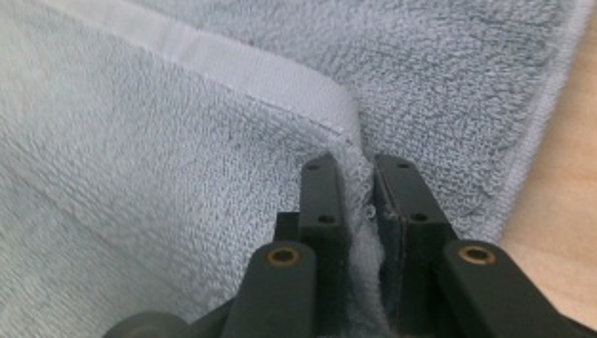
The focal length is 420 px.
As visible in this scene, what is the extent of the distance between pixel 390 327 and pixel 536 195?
42 mm

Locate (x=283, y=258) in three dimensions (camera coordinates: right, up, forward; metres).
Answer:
(-0.003, -0.016, 0.072)

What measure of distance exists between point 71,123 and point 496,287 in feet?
0.509

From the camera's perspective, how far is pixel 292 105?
0.390 ft

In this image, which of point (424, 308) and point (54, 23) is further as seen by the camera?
point (54, 23)

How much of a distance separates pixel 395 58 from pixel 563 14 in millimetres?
45

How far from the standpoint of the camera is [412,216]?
78mm

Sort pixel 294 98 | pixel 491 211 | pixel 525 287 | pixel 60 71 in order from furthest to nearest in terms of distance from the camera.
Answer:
pixel 60 71, pixel 294 98, pixel 491 211, pixel 525 287

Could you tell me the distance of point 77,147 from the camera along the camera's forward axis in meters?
0.147

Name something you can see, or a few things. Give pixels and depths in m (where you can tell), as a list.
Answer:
- towel (105,176): 0.132 m
- flat hem band (199,56)

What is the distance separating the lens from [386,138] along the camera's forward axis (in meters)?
0.106

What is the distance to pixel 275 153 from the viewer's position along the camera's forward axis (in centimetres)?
11.5

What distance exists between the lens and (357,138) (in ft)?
0.349

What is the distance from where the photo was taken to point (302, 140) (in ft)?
0.365

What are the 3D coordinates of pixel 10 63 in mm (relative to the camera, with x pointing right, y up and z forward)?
(-128, 47, 189)

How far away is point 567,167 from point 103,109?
0.151 metres

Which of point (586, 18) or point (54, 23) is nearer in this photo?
point (586, 18)

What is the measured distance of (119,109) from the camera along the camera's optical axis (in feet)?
0.506
